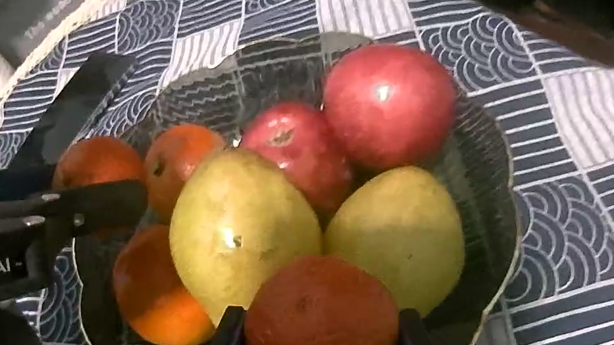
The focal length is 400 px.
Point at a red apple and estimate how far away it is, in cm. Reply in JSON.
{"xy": [389, 99], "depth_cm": 17.8}
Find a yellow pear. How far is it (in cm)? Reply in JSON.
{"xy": [400, 228], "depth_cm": 15.8}
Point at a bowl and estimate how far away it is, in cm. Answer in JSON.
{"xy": [270, 73], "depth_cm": 29.6}
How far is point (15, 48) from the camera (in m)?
0.37
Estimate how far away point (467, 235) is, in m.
0.18
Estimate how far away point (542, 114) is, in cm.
22.2
